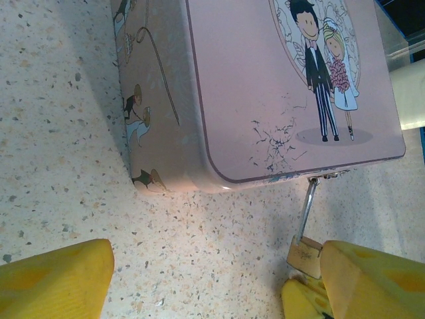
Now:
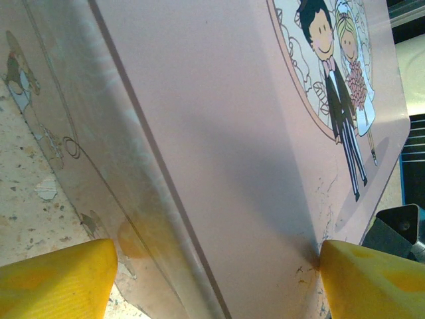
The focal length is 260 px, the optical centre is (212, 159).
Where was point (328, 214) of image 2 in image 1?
moved
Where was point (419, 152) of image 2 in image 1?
out of view
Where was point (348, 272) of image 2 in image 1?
on the gripper
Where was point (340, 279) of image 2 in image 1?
on the gripper
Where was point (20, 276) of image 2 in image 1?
on the gripper
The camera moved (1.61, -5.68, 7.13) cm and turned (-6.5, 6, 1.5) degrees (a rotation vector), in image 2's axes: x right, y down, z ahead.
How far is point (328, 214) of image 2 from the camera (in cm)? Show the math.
Match in image 1: it moved, so can't triangulate
Estimated depth ≈ 10.0 cm
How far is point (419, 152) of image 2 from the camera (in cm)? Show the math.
Match in image 1: out of view, so can't triangulate
Estimated depth ≈ 58.7 cm
